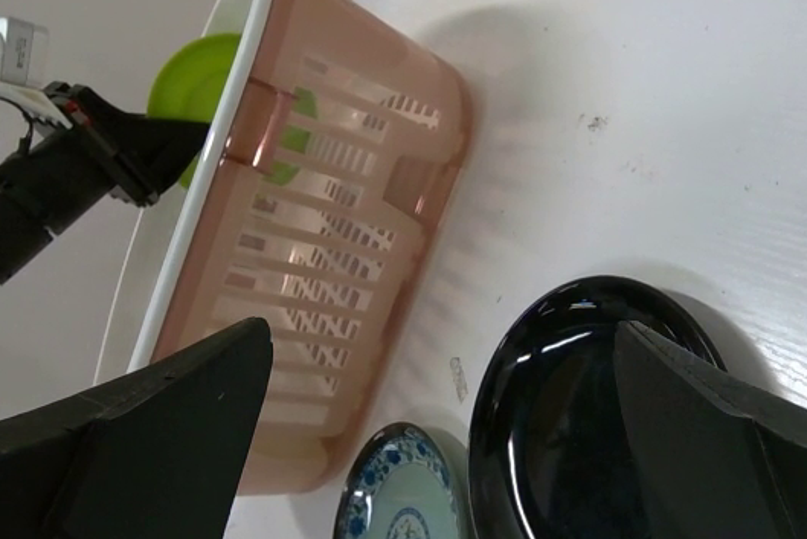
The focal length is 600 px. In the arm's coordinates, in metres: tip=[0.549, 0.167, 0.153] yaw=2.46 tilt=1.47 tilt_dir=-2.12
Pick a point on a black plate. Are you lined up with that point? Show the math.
Black plate: at (560, 519)
Spot straight below the gripper: (732, 419)
Offset right in the image: about -0.087 m
Offset up in the image: about -0.025 m
Image right, in the arm's axes = (cos(yaw), sin(yaw)) = (cos(2.46), sin(2.46)) = (-0.777, 0.630)
Image up, in the arm's axes = (-sin(yaw), cos(yaw)) = (-0.630, -0.777)
Move = offset right * image right + offset up * image up = -0.087 * (-0.777, 0.630) + (-0.025) * (-0.630, -0.777) = (0.083, -0.035) m
Target = tip + move = (0.549, 0.167) + (0.083, -0.035) = (0.632, 0.132) m
Length of the move = sqrt(0.083^2 + (-0.035)^2) = 0.090 m
Lined up (within 0.02 m)? 0.090 >= 0.02, so no
